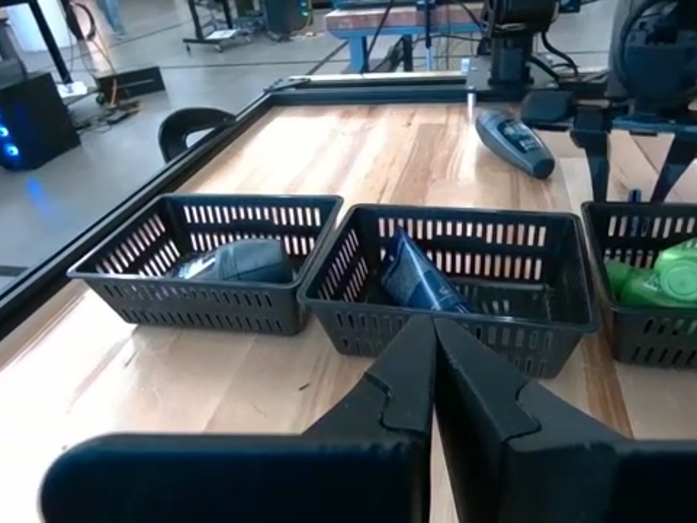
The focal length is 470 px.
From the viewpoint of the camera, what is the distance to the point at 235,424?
26.6cm

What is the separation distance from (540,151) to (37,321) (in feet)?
1.522

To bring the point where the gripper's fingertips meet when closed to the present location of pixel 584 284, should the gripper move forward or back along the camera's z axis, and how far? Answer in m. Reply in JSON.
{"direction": "forward", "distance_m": 0.138}

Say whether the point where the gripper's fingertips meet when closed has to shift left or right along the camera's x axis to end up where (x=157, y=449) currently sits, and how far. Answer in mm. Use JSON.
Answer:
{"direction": "left", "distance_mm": 34}

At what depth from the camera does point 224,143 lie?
646 mm

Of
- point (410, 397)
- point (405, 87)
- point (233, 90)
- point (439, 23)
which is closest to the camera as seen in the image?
point (410, 397)

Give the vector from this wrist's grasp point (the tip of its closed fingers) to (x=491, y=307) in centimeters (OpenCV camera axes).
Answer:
(7.8, 1.1, 20.7)

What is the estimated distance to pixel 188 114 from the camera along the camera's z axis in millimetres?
638

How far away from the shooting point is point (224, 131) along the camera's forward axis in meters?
0.655

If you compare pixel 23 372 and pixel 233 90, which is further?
pixel 233 90

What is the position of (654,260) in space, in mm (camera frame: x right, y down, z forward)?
(212, -1, 307)

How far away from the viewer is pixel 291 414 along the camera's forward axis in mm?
267

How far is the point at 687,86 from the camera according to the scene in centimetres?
29.3

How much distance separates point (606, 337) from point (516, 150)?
254 mm

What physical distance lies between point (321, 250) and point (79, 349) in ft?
0.599

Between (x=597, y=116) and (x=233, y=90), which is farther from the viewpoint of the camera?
(x=233, y=90)

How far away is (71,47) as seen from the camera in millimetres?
5463

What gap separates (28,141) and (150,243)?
12.452 ft

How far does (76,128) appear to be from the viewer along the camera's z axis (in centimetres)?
388.2

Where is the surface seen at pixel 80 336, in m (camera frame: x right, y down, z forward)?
(-0.189, 0.053, 0.349)

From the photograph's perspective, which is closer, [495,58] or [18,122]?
[495,58]

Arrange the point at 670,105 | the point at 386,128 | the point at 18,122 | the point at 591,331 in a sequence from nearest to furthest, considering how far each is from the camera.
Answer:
the point at 591,331
the point at 670,105
the point at 386,128
the point at 18,122

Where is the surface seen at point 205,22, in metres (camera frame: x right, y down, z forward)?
(-1.852, -3.120, 6.322)

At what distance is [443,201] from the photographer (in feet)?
1.484

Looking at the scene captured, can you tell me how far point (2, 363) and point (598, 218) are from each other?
0.415 m

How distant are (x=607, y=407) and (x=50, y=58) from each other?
6242mm

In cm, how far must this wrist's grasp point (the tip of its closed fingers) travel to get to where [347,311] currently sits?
15.0
